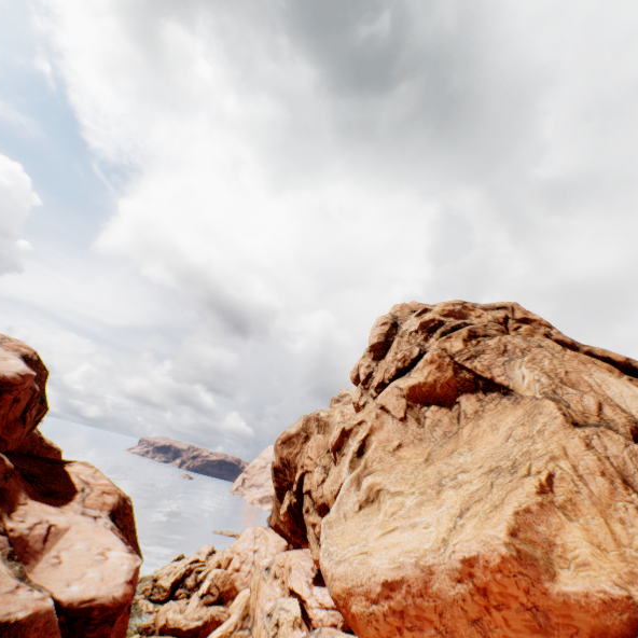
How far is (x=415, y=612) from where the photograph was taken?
12451 mm

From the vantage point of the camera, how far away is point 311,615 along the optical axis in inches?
889

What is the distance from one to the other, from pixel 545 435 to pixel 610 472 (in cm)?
273

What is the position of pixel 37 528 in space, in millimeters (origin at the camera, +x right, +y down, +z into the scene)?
(-14757, 11056, 17778)

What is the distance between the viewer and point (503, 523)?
42.7 feet

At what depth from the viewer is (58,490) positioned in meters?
22.4

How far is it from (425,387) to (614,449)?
31.8ft

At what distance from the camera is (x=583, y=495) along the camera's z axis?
14.4m

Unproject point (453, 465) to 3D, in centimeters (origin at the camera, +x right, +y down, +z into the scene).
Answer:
(691, 757, 1750)

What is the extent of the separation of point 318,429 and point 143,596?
31.1 meters

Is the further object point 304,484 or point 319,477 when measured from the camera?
point 304,484

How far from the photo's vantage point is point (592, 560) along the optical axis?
12501mm

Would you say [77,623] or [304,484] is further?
[304,484]

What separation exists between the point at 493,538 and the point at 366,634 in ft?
19.5

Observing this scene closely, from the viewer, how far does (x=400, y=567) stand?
43.1 feet

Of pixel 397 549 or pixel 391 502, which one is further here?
pixel 391 502

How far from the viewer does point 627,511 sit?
14035 mm

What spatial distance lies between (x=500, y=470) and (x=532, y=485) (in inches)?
65.5

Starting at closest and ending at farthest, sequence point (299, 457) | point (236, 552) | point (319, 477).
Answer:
1. point (319, 477)
2. point (299, 457)
3. point (236, 552)

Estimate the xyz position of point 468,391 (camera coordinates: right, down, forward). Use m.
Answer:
(9.71, 4.81, 22.25)

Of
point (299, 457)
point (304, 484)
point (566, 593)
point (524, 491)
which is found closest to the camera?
point (566, 593)

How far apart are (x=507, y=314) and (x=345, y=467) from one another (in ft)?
70.7

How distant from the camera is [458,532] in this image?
13.5 metres
